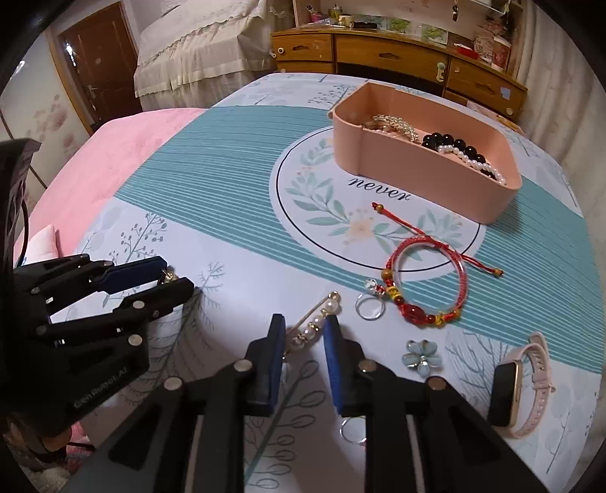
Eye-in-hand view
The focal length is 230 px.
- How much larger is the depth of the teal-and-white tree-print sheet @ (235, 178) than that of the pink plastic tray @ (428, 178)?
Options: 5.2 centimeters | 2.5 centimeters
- 5.2 centimeters
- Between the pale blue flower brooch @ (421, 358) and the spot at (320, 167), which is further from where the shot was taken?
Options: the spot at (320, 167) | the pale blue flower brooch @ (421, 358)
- the spot at (320, 167)
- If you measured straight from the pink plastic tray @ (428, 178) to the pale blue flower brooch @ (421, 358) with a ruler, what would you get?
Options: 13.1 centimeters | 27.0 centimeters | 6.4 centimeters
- 13.1 centimeters
